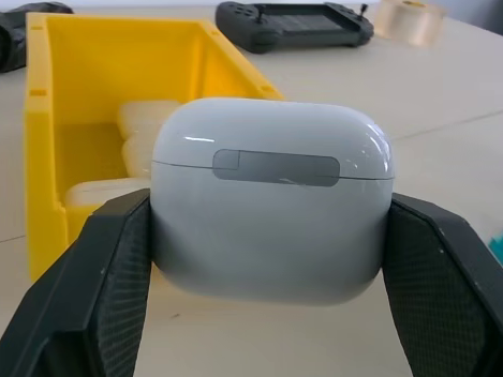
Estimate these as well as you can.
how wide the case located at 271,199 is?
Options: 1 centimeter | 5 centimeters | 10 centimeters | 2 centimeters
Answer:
5 centimeters
